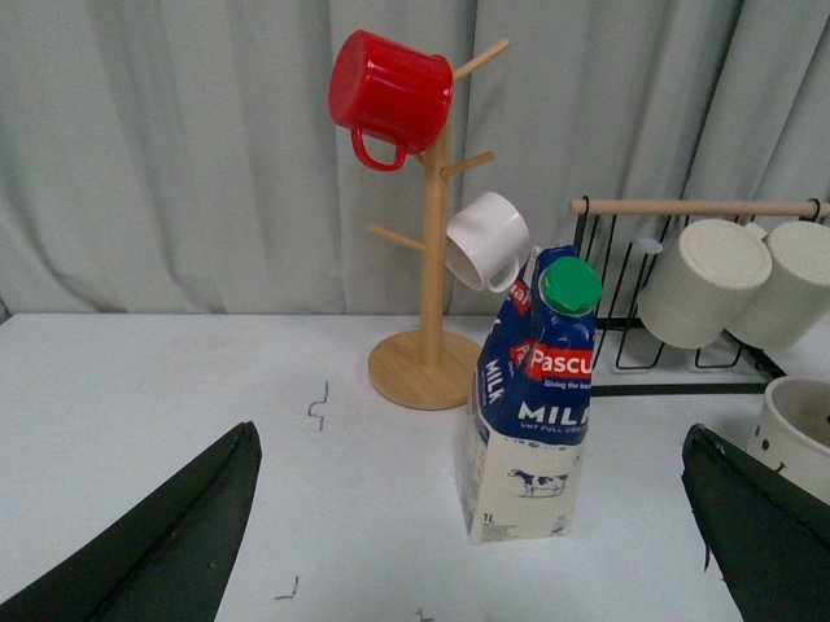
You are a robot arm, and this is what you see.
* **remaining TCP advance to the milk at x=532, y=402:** 14.9 centimetres
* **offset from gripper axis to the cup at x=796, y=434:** 24.6 centimetres to the right; 16.8 centimetres down
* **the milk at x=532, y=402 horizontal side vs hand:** right
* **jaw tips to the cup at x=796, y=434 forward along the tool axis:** 17.9 centimetres
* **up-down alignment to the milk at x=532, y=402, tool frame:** 11.5 centimetres down
